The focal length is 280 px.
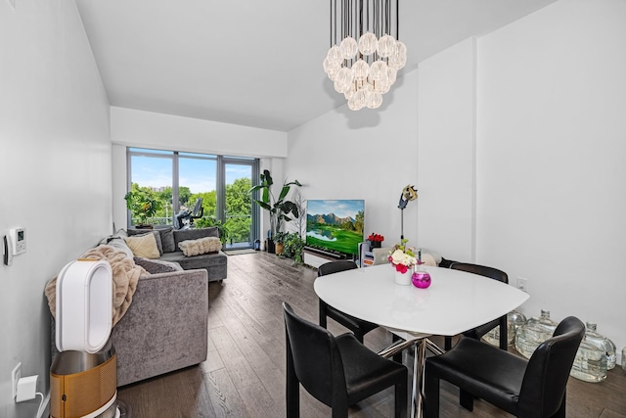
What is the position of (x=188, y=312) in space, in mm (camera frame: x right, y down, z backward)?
(-936, 778, -2096)

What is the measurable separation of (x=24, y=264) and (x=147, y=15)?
238 cm

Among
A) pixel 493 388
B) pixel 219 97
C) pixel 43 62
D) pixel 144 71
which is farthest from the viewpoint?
pixel 219 97

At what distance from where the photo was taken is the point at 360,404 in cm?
179

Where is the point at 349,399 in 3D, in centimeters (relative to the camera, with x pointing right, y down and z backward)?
(15, 79, -115)

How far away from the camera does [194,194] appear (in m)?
6.67

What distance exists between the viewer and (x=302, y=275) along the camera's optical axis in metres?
4.80

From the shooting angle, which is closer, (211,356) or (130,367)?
(130,367)

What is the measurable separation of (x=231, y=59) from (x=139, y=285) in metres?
2.78

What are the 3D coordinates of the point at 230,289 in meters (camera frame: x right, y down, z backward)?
(-1.20, 1.17, -4.05)

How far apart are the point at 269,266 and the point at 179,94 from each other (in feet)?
11.1

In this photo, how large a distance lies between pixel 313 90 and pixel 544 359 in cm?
420

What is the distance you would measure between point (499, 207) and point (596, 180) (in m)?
0.75

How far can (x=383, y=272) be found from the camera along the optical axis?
2061mm

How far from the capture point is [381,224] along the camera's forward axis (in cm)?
426

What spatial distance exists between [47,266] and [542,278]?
3887 mm

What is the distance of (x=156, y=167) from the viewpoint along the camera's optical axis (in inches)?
248

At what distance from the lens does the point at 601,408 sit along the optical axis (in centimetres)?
173

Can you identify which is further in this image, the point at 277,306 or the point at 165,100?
the point at 165,100

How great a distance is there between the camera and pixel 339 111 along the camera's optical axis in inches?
200

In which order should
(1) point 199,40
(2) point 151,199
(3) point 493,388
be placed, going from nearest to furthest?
(3) point 493,388, (1) point 199,40, (2) point 151,199

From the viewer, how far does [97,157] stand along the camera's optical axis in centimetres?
361
